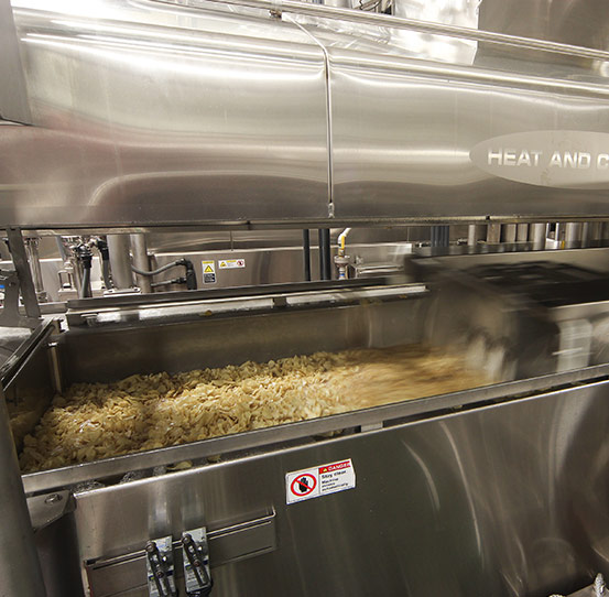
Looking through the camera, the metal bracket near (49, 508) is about 0.626 m away.
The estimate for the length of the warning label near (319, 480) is 0.133 m.
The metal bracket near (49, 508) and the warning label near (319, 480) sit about 0.437 m from each other.
